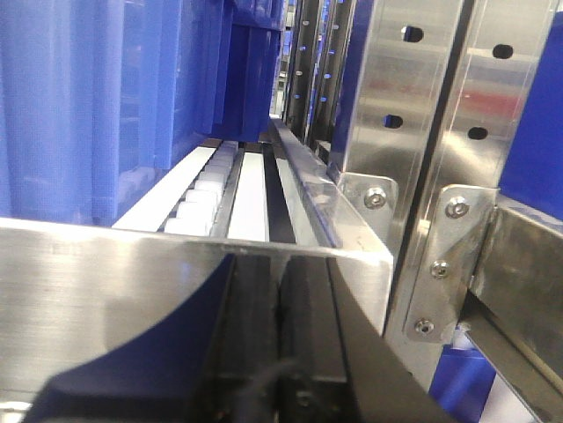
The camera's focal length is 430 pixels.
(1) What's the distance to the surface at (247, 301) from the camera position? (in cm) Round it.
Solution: 9
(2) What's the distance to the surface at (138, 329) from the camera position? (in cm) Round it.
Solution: 11
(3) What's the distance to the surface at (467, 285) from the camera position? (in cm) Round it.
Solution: 32
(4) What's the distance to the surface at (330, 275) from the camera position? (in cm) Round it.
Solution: 10
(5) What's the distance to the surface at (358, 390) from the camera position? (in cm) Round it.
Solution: 6
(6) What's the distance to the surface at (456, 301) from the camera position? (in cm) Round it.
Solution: 32
